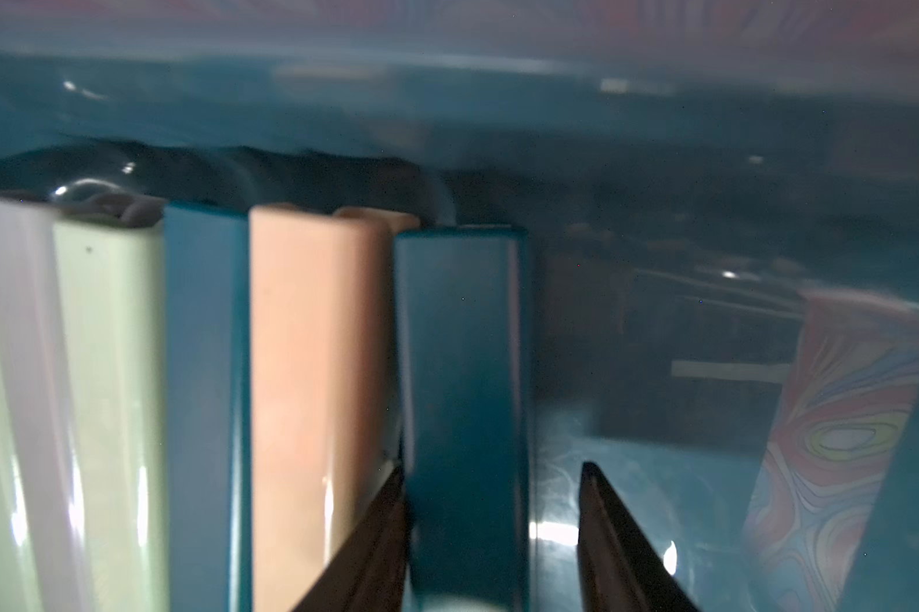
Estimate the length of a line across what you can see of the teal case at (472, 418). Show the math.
Real span: about 2.9 cm
Edges: (401, 418), (528, 418)
Apparent span = 528 - 401 = 127 px
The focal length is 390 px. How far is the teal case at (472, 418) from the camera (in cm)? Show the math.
Distance from the camera = focal length * real span / apparent span = 390 * 2.9 / 127 = 8.9 cm
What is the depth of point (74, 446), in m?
0.110
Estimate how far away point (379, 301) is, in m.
0.091
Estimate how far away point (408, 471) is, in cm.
8.9
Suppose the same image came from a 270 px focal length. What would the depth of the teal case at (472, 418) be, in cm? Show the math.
Distance from the camera = focal length * real span / apparent span = 270 * 2.9 / 127 = 6.2 cm
